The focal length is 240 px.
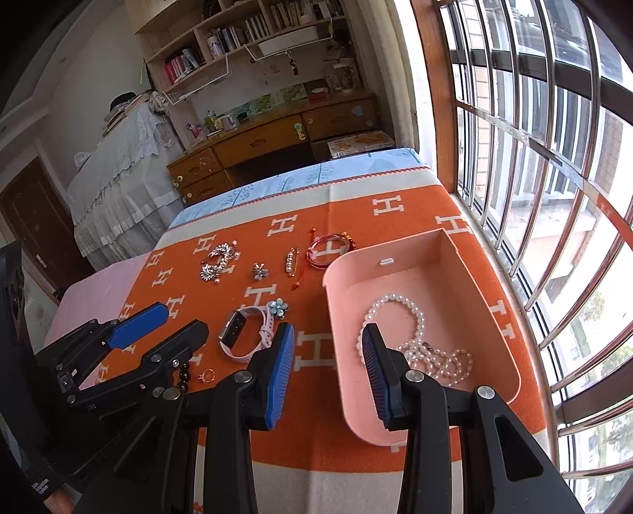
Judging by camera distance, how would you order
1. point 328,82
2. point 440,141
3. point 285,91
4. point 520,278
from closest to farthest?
point 520,278
point 440,141
point 328,82
point 285,91

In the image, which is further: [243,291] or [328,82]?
[328,82]

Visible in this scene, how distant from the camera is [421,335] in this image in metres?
0.206

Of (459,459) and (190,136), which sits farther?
(190,136)

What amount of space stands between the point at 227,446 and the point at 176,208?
5.339ft

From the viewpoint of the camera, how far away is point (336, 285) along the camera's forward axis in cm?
24.5

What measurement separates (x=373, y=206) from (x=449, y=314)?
0.214 metres

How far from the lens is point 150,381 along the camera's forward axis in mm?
86

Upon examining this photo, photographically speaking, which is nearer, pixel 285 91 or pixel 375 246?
pixel 375 246

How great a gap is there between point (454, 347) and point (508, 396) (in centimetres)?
7.6

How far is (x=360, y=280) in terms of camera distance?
26.7 centimetres

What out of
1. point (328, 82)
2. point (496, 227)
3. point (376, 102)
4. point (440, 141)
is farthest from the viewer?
point (328, 82)

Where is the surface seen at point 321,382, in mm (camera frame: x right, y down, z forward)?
(-5, 102, 208)

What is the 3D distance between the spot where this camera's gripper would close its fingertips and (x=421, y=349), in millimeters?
110

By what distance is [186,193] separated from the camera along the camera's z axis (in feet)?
4.053

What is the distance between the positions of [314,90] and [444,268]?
1.517 metres

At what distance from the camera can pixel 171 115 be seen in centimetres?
107.0

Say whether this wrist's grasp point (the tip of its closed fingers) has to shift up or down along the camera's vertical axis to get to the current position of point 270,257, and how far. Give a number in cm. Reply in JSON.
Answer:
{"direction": "up", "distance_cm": 5.8}

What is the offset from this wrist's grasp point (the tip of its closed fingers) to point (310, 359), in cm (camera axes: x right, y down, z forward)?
(-1.7, 5.0, 9.7)

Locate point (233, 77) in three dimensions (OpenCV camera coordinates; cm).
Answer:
(-62.4, -130.4, 113.5)

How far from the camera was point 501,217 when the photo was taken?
557 millimetres

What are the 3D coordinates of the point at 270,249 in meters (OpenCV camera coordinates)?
(-0.085, -0.034, 0.360)

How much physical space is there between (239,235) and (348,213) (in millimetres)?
198

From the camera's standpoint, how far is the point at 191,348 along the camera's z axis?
0.441ft

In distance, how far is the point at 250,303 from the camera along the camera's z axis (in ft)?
0.977

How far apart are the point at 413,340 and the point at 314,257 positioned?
6.77 inches

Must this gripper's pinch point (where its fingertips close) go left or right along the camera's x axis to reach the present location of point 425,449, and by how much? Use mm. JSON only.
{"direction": "right", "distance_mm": 24}
